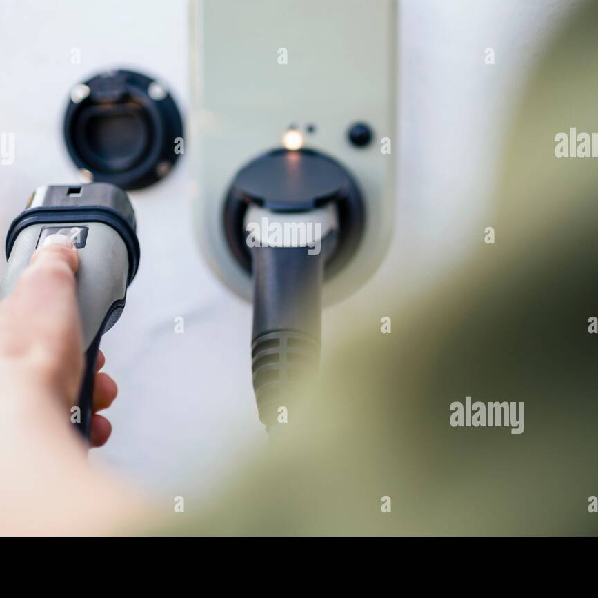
**Question:** I want to know how far the white charger casing at x=289, y=85 is from the black charging cable at x=289, y=263. (Unit: mm)
**Answer:** 161

**Question:** Depth reading at the white charger casing in mm?
**Answer:** 871

**Question:** The black charging cable at x=289, y=263 — depth in mm?
**Answer:** 813

